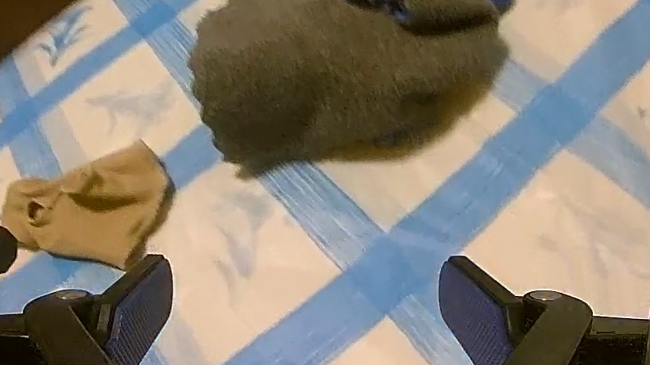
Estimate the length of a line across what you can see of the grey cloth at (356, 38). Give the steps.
Physical span ≈ 14.8 cm
Edge pixels: (191, 70), (497, 12)
Apparent span = √((497 - 191)² + (70 - 12)²) = 311 px
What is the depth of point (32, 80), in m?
0.389
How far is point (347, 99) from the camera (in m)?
0.259
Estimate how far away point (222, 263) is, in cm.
26.9
